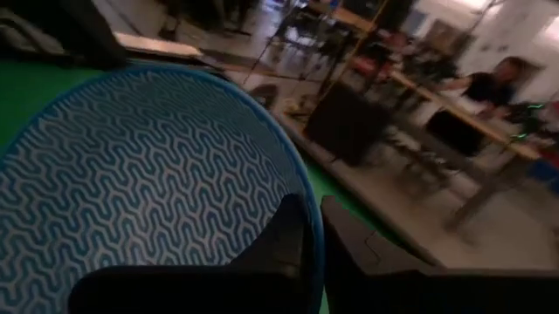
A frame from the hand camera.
The patterned blue bowl near (139, 182) lies at roughly 129 mm from the camera.
The spot at (34, 199) lies at roughly 116 mm from the camera.
The spot at (272, 180) lies at roughly 117 mm from the camera.
The spot at (402, 77) lies at roughly 2412 mm from the camera.
The spot at (39, 247) lies at roughly 116 mm from the camera.
The spot at (453, 97) lies at roughly 2380 mm from the camera.
